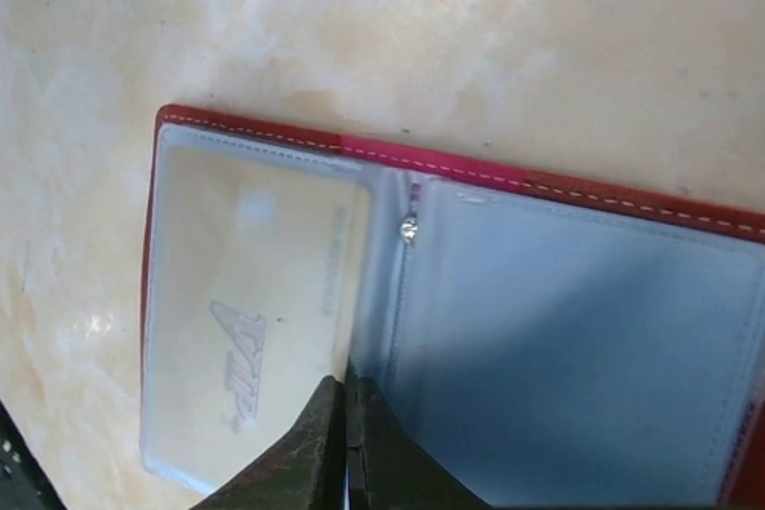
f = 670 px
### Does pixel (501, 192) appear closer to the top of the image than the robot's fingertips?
yes

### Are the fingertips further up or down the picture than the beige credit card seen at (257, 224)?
down

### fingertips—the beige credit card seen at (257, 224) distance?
1.8 inches

